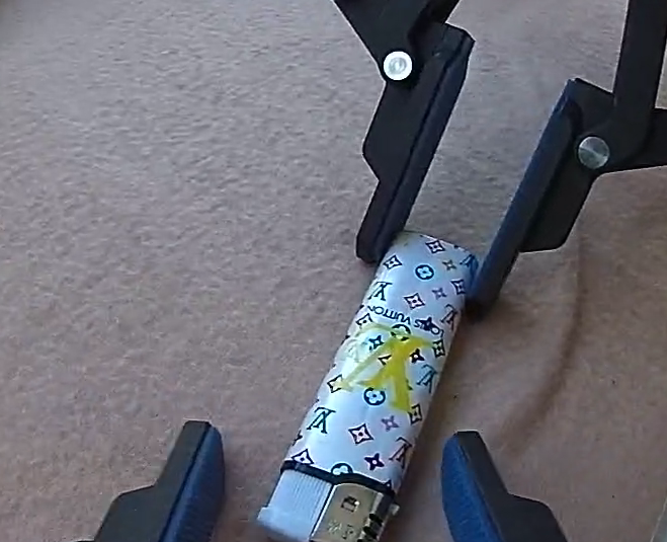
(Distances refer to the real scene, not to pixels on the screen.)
Distance from point (1, 131) to point (251, 163)? Answer: 0.085 metres
I need to know: is point (348, 525) nearer the camera than point (122, 161) is? Answer: yes
Depth to point (251, 163), please. Answer: 0.177 metres
Between point (1, 131) and point (99, 509), which is at greater depth? Answer: point (1, 131)
Camera-to-point (51, 501) range? Answer: 0.114 metres
I'd like the distance from the camera to point (554, 491). Answer: 0.127 metres
